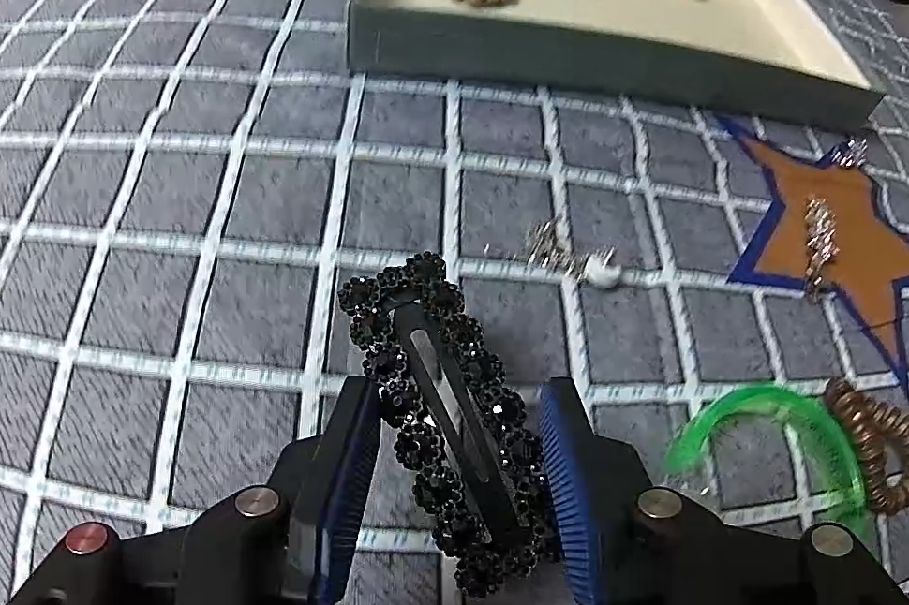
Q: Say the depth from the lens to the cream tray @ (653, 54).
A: Roughly 23.1 centimetres.
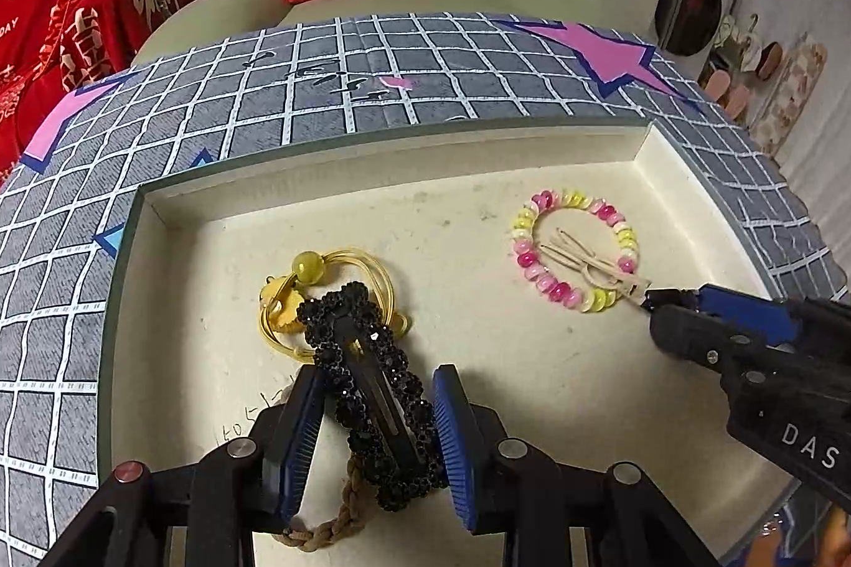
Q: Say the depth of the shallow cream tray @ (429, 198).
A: Roughly 18.0 centimetres.
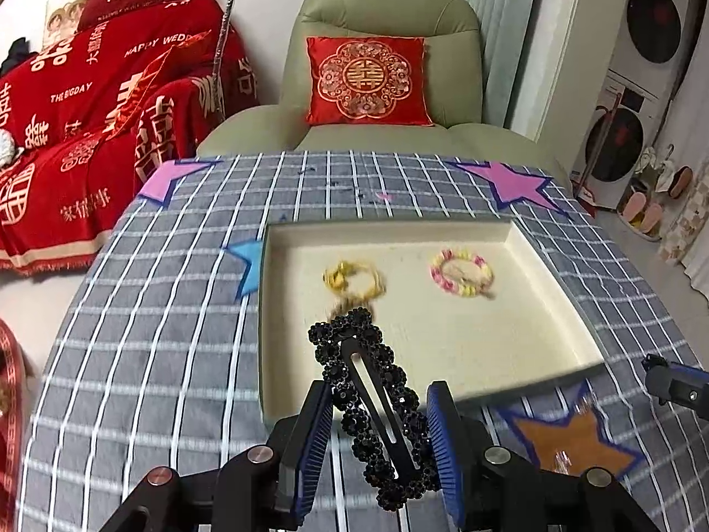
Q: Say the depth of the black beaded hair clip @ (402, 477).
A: Roughly 10.5 centimetres.
